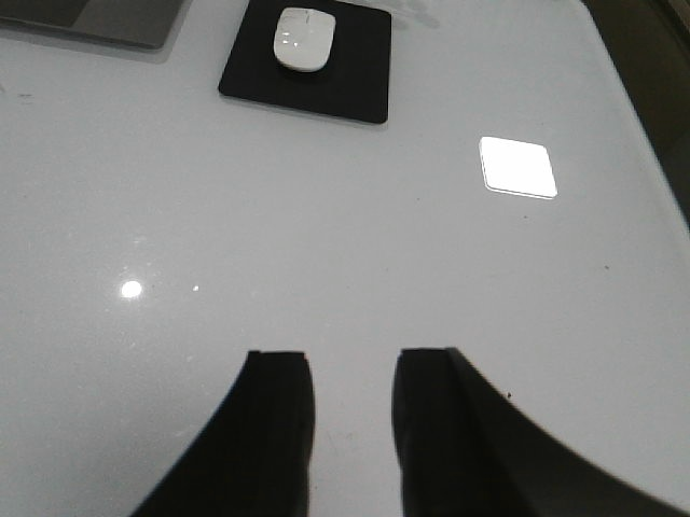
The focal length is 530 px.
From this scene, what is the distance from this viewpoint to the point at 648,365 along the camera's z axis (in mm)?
400

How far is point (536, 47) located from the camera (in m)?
0.648

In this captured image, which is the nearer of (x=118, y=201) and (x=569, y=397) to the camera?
(x=569, y=397)

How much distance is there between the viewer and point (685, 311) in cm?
43.8

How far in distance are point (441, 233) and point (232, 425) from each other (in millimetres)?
376

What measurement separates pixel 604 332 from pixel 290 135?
30.9cm

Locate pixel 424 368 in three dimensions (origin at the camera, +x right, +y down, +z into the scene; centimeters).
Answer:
(1.6, 2.4, 10.4)

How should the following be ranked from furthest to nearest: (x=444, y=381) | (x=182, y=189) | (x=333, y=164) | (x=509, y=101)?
1. (x=509, y=101)
2. (x=333, y=164)
3. (x=182, y=189)
4. (x=444, y=381)

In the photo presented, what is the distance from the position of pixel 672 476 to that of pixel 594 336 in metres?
0.103

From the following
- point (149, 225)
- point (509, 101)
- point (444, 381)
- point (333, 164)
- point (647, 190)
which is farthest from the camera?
point (509, 101)

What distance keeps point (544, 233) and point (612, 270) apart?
0.062m

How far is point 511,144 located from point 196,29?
0.345 m

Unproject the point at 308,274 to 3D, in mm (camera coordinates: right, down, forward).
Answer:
(-25, 21, 398)

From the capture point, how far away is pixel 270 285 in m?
0.386

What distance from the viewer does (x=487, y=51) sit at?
2.057ft

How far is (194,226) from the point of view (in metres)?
0.407

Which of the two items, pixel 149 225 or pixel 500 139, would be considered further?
pixel 500 139

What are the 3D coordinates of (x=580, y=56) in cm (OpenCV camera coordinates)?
(29.2, -23.1, 65.3)

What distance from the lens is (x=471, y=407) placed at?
0.285 feet

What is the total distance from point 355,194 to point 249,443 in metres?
0.383

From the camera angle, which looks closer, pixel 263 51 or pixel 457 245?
pixel 457 245

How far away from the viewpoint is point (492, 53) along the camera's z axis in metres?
0.625

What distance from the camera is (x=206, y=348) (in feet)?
1.149
